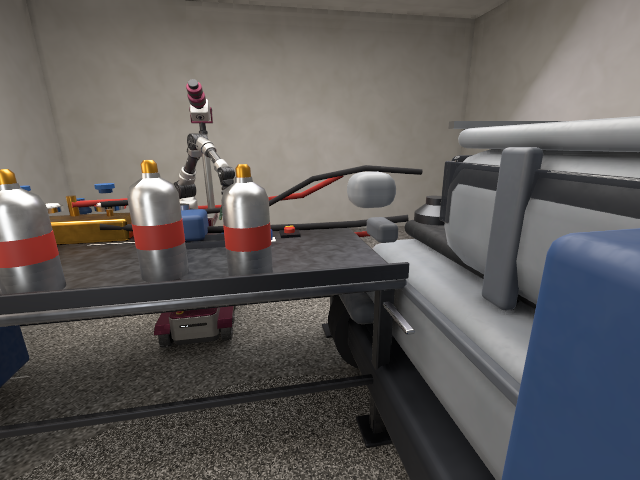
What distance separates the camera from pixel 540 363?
1.275 feet

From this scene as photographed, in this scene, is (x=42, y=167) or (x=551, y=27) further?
(x=42, y=167)

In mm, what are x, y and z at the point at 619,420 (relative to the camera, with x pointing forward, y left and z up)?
(304, -280, -169)

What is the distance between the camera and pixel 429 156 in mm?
5404

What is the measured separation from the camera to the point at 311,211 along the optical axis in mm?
5291

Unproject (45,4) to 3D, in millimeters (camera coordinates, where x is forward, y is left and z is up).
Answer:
(3948, 3337, 2863)

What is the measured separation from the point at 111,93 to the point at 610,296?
5433 mm

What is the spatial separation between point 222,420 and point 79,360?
122.8cm

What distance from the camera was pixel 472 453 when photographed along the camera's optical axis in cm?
106.2

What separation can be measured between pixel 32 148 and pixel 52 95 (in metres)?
0.870

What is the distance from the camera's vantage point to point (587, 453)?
1.106 feet

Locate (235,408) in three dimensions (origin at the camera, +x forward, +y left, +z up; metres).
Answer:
(1.791, 0.466, -0.929)

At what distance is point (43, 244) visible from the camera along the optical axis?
3.958ft

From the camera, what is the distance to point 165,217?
51.06 inches

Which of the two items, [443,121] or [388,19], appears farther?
[443,121]

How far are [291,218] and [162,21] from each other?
10.258ft

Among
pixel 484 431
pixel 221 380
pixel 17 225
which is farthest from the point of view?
pixel 221 380

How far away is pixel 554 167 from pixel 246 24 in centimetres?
470.6

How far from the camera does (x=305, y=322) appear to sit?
2.643 metres

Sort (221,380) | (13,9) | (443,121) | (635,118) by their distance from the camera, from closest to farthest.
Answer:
(635,118) < (221,380) < (13,9) < (443,121)

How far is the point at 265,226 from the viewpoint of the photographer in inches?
51.95

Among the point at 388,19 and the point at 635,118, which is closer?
the point at 635,118

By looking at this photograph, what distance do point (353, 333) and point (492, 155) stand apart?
3.741 ft
